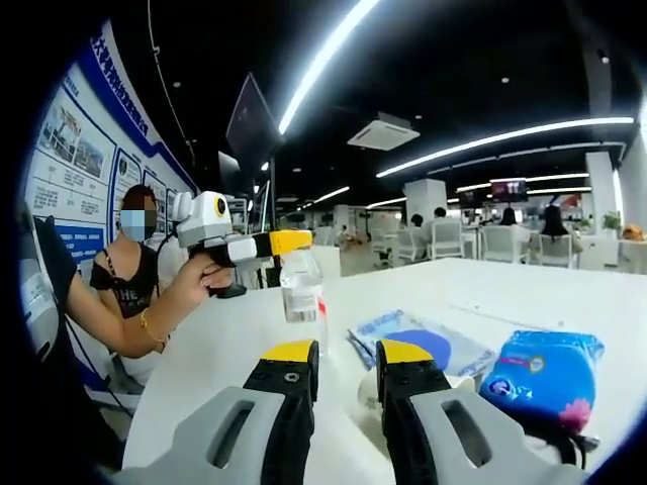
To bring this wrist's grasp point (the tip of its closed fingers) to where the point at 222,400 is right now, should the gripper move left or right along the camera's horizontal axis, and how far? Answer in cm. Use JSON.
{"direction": "left", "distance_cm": 5.1}

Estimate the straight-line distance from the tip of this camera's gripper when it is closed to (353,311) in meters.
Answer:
0.356

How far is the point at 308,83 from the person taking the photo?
1.884 m

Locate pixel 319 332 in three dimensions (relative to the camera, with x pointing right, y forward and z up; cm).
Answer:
(-3.0, 26.7, -11.5)

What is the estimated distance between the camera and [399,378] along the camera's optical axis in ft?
0.237

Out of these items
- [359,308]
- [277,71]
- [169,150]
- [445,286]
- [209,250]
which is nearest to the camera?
[209,250]

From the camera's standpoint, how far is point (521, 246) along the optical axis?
6.177ft

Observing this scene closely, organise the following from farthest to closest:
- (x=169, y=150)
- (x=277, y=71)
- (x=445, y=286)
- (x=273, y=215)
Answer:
1. (x=169, y=150)
2. (x=277, y=71)
3. (x=273, y=215)
4. (x=445, y=286)

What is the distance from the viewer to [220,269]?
0.255 m

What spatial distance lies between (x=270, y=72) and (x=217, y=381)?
275.4cm

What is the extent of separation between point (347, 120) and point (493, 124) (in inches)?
104.39

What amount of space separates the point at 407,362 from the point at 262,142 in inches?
37.05

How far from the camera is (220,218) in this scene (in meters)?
0.257

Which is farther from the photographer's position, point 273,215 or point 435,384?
point 273,215

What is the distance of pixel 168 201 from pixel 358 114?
3.501 m

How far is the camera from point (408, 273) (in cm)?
82.7

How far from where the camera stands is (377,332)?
320 mm

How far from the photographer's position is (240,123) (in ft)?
2.726

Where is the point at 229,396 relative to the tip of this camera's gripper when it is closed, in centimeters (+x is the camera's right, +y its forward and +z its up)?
(-5.0, -7.5, 0.4)

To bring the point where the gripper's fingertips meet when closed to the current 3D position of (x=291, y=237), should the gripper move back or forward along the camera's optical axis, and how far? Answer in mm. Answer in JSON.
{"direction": "forward", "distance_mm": 114}

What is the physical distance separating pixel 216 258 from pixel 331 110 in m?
3.320

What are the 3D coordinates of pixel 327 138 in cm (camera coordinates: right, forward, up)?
(-29.5, 369.7, 202.0)

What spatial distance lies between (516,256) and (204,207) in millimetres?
2718

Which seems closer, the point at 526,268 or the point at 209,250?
the point at 209,250

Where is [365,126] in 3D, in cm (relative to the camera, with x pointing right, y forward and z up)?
(36.4, 306.1, 191.2)

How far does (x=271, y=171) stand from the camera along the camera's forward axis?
35.54 inches

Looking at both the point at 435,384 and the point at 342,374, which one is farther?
the point at 342,374
